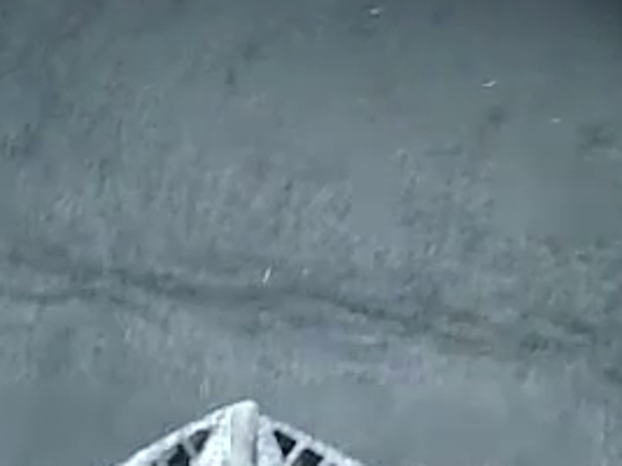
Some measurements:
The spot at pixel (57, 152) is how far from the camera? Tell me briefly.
28.0 cm, roughly.
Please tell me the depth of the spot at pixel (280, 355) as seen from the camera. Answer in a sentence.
Its depth is about 23.0 cm.
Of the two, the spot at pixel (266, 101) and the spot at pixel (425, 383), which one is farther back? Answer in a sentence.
That's the spot at pixel (266, 101).
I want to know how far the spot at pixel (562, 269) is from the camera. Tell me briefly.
Estimated at 23.8 cm.
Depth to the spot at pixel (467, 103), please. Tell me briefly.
About 27.8 cm from the camera.
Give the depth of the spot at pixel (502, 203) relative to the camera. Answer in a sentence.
The depth is 25.3 cm.
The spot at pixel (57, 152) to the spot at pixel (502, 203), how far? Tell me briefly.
Estimated: 11.7 cm.
